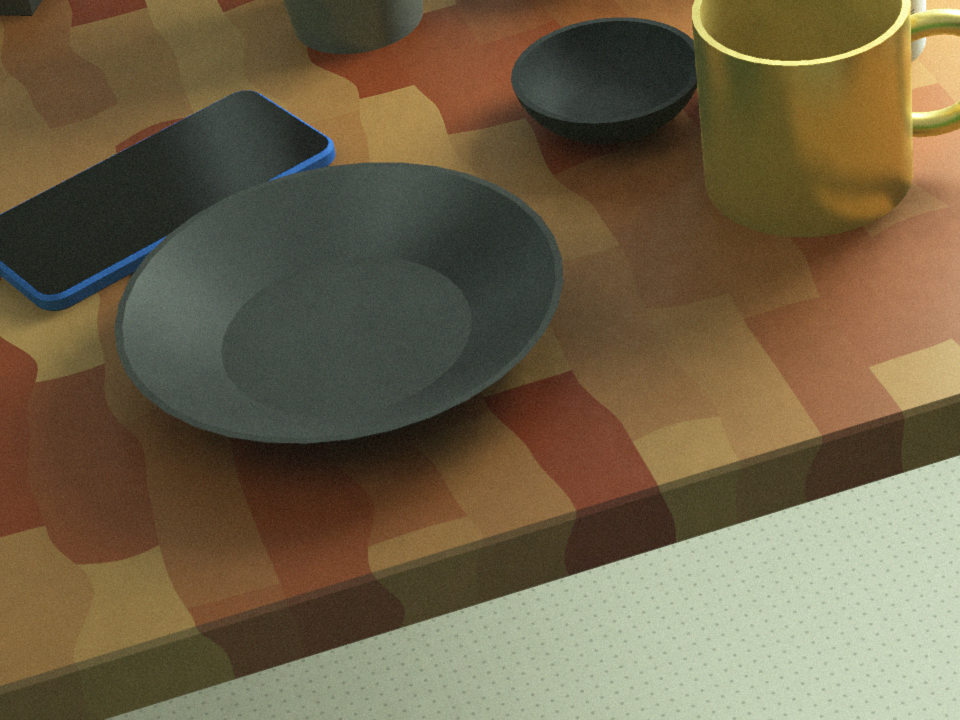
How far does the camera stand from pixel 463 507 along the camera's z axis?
878 mm

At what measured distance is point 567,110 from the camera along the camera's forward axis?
105.8 centimetres

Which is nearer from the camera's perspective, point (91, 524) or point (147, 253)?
point (91, 524)

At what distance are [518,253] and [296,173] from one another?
10.8cm

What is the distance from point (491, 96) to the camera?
1081 mm

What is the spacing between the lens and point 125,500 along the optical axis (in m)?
0.903

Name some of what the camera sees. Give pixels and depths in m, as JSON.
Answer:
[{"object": "phone", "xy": [149, 196], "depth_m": 1.039}, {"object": "plate", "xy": [339, 302], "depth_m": 0.973}]

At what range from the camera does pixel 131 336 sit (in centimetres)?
94.2

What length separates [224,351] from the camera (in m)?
0.958

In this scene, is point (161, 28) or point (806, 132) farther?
point (161, 28)

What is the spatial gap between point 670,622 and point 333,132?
0.799m

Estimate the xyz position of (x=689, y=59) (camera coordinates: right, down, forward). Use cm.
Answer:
(8.9, -12.8, 104.8)

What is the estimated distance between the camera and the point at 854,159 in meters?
0.955

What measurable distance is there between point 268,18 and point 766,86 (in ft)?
1.012

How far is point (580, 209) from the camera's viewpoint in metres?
1.008

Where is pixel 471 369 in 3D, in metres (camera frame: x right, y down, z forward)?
(-0.003, 0.004, 0.921)

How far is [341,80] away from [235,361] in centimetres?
20.2

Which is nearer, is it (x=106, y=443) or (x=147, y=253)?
(x=106, y=443)
